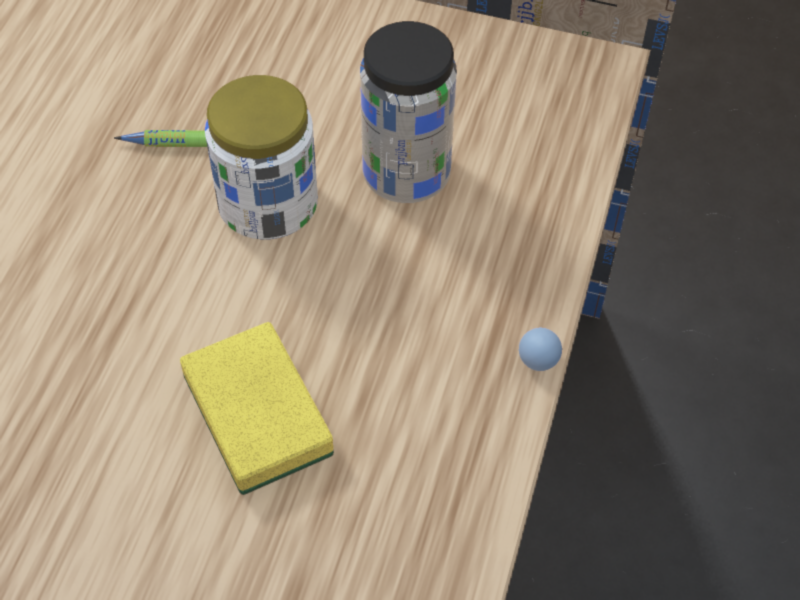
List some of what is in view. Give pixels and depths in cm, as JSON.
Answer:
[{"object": "sponge", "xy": [257, 407], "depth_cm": 94.1}]

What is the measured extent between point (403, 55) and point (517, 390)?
0.875ft

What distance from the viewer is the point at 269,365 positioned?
3.154 ft

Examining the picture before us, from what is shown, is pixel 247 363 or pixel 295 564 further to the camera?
pixel 247 363

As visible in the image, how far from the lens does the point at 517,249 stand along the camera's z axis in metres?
1.056

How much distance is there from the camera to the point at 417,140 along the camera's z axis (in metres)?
1.012

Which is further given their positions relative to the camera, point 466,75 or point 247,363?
point 466,75

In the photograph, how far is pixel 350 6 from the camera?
3.989 feet

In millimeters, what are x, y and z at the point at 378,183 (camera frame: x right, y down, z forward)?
(-18, -96, 1067)

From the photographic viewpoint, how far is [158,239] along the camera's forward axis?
1059 mm

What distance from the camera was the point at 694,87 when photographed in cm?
209.8

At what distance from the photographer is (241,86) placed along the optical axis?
39.38 inches

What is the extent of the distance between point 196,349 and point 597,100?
1.385 ft

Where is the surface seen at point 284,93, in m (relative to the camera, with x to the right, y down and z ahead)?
(-0.088, -0.158, 0.996)

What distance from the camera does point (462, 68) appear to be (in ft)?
3.843

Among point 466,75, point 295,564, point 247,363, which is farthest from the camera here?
point 466,75

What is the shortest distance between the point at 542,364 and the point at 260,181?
25.5 cm

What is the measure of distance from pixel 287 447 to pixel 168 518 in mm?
97
